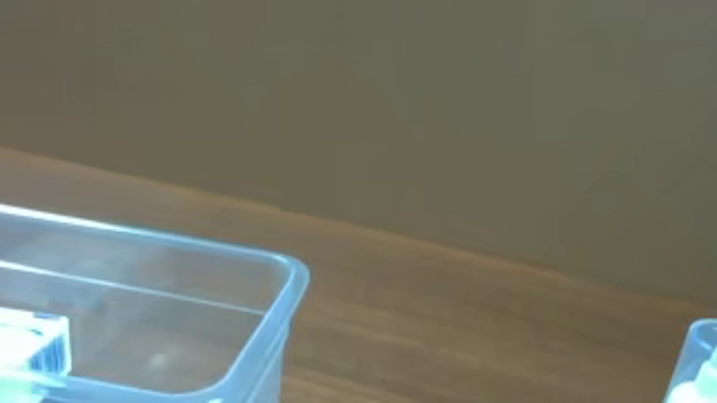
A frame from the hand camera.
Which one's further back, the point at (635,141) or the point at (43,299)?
The point at (635,141) is the farther one.
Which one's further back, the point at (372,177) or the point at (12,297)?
The point at (372,177) is the farther one.
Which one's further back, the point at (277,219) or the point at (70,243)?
The point at (277,219) is the farther one.
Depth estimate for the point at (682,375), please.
26.2cm.
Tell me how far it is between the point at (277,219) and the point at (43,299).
Approximately 29.9cm.
